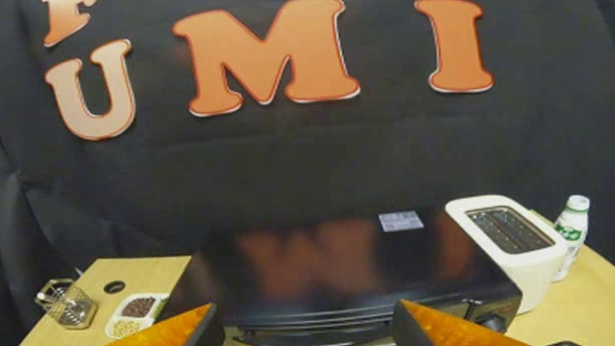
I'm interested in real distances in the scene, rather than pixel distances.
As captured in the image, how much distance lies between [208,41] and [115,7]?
0.306m

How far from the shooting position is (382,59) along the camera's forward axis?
671 millimetres

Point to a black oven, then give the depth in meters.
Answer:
(348, 278), 0.329 meters

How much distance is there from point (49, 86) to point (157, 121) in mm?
411

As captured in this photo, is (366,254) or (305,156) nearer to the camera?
(366,254)

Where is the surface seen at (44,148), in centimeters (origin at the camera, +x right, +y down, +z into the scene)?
(-81.0, -10.7, 77.9)

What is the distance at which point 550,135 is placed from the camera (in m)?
0.706

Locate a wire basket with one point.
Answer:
(66, 304)

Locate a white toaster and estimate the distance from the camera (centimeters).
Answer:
[509,239], 40.9 centimeters

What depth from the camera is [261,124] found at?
737 mm

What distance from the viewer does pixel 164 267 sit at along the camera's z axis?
2.239 ft

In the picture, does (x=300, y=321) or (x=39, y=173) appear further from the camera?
(x=39, y=173)

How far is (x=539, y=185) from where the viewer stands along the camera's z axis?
0.755 m

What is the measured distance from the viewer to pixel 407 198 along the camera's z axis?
78.6 cm

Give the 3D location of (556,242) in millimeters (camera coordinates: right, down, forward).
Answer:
(355, 105, 361)

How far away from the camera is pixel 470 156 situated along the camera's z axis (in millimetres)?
742

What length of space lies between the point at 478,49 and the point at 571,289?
61.9 centimetres

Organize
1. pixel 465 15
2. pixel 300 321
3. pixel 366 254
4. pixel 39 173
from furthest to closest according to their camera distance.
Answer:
1. pixel 39 173
2. pixel 465 15
3. pixel 366 254
4. pixel 300 321

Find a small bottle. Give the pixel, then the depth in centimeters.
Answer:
[571, 221], 40.8 centimeters

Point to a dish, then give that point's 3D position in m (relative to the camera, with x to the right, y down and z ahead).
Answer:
(135, 312), at (-0.331, 0.299, 0.514)

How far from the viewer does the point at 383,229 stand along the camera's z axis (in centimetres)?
43.2

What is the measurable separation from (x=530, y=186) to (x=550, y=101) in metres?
0.274
